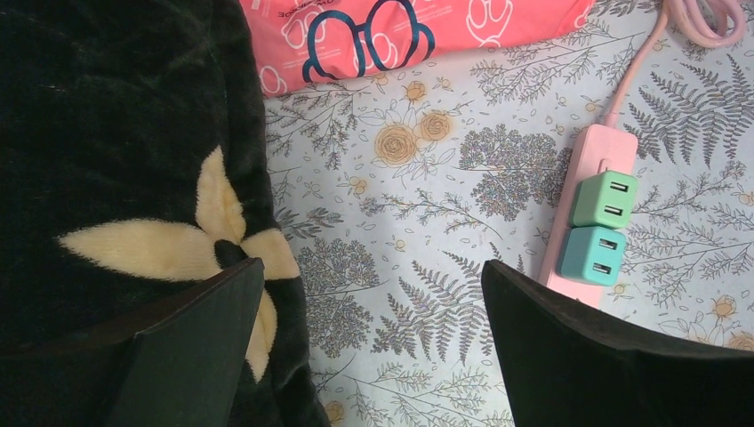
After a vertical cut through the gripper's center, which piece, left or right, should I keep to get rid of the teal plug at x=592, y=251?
left
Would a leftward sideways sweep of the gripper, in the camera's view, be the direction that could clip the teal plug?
no
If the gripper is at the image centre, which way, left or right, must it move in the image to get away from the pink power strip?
left
